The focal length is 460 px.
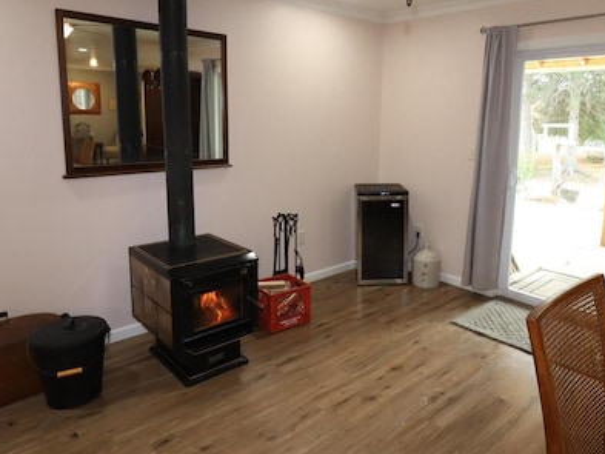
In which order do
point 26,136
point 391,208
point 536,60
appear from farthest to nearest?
1. point 391,208
2. point 536,60
3. point 26,136

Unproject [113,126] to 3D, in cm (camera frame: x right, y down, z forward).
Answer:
(-116, -63, 293)

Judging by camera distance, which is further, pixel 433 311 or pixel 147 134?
pixel 433 311

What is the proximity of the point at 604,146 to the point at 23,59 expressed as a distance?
3.90 metres

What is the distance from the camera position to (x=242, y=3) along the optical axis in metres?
3.35

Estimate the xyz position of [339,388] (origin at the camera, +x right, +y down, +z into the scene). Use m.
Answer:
(0.22, 0.92, 2.70)

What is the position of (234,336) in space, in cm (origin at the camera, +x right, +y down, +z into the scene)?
(-39, 65, 286)

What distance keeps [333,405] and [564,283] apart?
2.60 metres

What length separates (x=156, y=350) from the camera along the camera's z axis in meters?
3.11

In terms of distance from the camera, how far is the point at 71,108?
2.80 metres

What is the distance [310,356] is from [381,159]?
7.65 feet

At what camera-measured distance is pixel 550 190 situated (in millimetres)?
3638

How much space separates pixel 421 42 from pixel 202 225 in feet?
8.35

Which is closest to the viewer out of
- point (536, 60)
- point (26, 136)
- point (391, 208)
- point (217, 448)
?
point (217, 448)

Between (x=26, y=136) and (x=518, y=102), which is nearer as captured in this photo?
(x=26, y=136)

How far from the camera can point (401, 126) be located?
4.36 metres

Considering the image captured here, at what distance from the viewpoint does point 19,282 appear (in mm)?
2858

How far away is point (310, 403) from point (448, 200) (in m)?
2.33

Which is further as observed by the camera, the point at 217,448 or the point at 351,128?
the point at 351,128

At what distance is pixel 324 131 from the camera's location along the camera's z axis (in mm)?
4095

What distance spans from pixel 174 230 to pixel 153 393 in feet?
3.03

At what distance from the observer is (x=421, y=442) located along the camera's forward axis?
2.25 m

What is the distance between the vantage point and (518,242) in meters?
3.89
